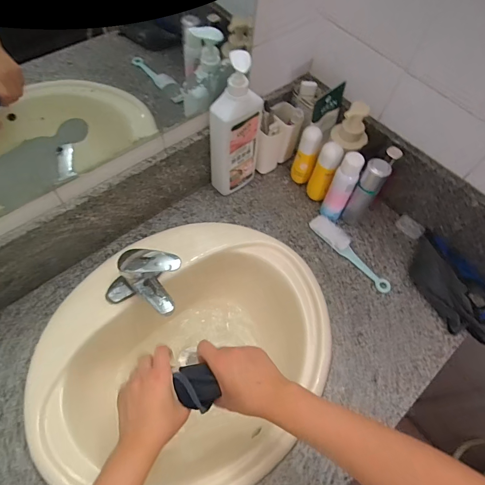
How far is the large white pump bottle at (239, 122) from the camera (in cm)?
67.3
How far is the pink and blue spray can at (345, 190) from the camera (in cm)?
70.2
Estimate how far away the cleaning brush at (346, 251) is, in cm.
71.2
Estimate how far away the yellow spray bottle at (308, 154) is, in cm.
75.4
